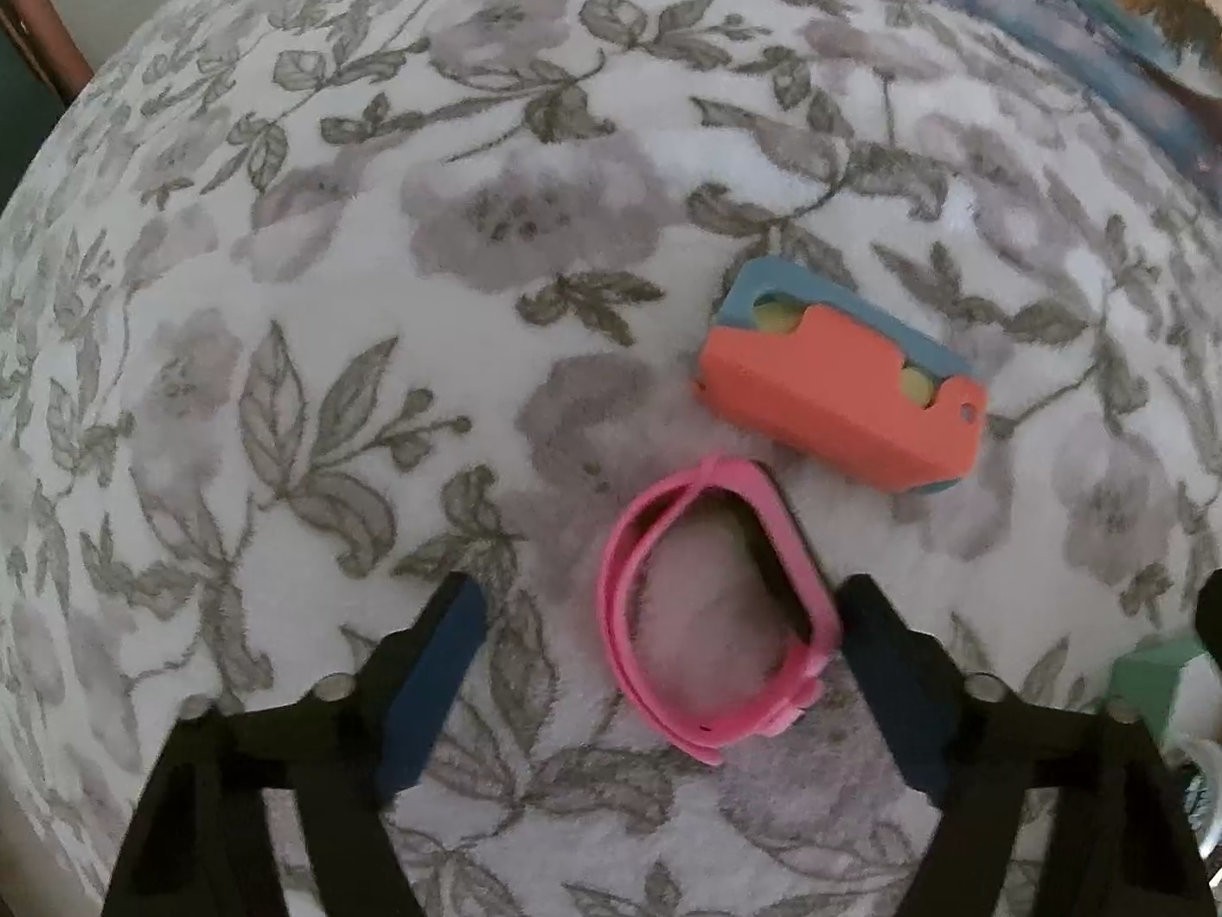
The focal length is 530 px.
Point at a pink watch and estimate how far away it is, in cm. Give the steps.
Location: (645, 522)
Edges: (608, 661), (814, 562)
Size in the image = sqrt((814 - 608)^2 + (661 - 562)^2) = 229 px
Real size ≈ 4.7 cm
Distance from the camera = focal length * real size / size in the image = 530 * 4.7 / 229 = 10.9 cm
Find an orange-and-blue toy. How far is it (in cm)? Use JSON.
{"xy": [803, 362], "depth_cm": 11.1}
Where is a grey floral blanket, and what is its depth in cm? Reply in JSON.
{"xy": [342, 304], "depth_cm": 12.9}
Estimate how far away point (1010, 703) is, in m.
0.060
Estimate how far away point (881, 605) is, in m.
0.095
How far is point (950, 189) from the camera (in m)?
0.147
